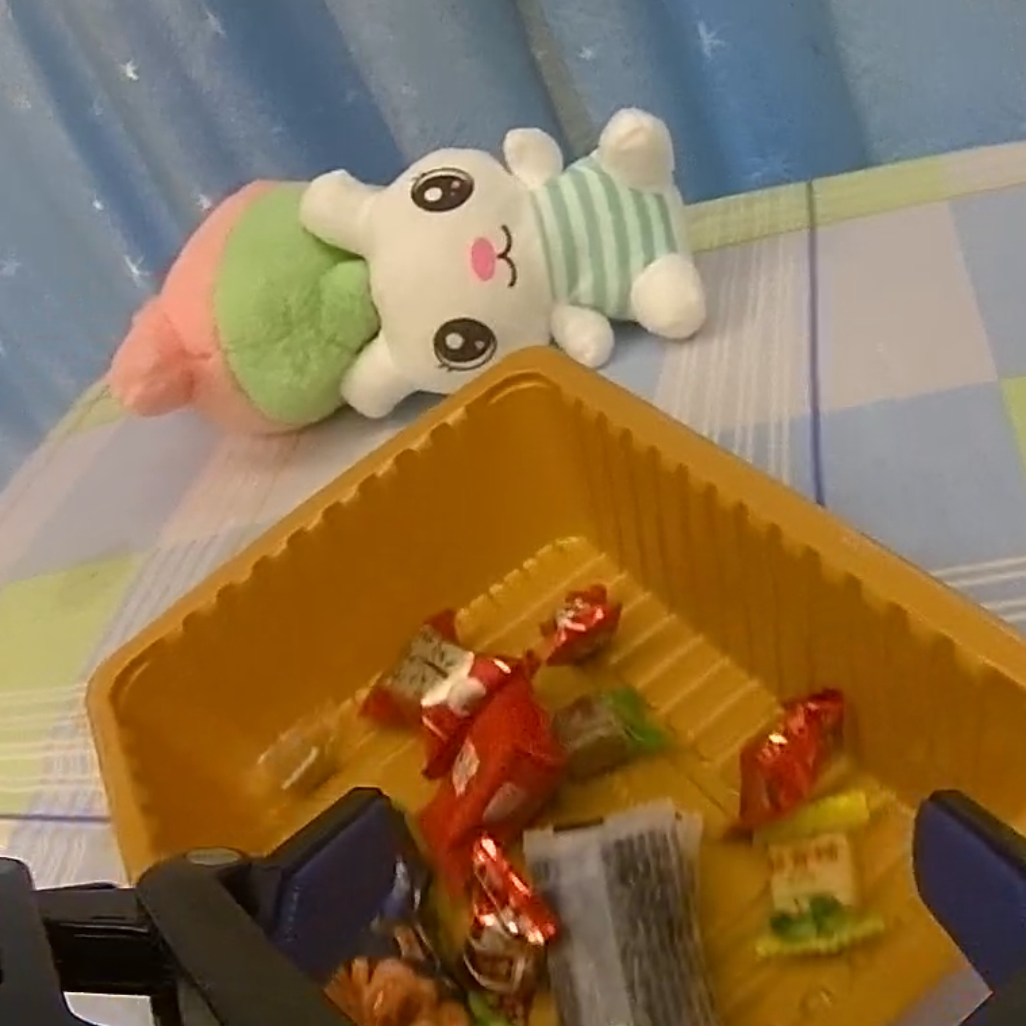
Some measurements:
direction to move the golden plastic tray at [726, 495] to reach the red wafer pack, left or right: left
Vertical direction in the photo, the small red candy at [794, 759] to the golden plastic tray at [726, 495]: up.
The small red candy at [794, 759] sits, compared with the white bunny plush, to the right in the photo.
The vertical direction in the picture that takes the white bunny plush to the red wafer pack is down.
